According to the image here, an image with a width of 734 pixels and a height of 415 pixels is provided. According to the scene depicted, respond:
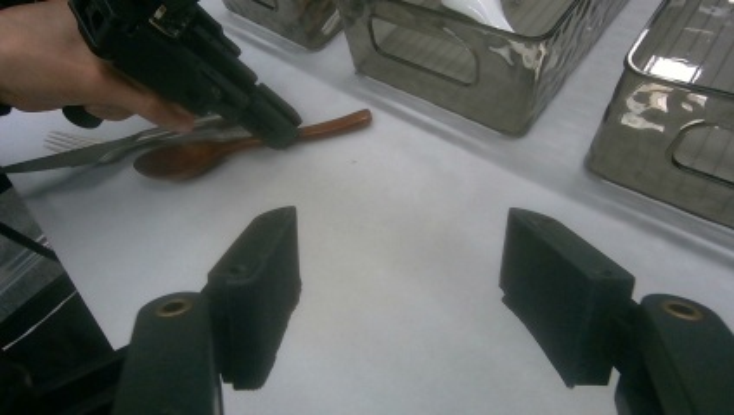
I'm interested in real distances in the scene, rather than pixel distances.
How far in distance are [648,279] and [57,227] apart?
39.8cm

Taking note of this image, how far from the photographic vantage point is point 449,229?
226 millimetres

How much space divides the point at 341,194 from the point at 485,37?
0.127 metres

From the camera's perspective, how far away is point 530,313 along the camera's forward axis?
0.289ft

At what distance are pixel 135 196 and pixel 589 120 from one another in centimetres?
33.3

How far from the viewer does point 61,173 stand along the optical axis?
323 mm

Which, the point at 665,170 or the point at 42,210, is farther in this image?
the point at 42,210

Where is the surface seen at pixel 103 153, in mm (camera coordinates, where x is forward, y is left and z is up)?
(306, 216, 45)

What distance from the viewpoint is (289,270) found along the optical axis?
0.296 ft

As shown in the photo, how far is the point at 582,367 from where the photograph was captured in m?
0.073

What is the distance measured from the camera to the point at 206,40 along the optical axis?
0.245 m

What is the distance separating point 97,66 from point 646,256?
323 mm

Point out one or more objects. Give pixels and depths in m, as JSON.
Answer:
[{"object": "spoon", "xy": [186, 159], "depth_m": 0.279}, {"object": "metal fork", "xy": [66, 137], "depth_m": 0.331}]

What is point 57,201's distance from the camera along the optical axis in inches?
12.04

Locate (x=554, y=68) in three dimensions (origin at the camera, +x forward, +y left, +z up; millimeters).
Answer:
(220, -111, 82)

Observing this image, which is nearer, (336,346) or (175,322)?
(175,322)

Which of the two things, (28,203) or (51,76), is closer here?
(51,76)

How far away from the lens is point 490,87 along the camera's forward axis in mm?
225
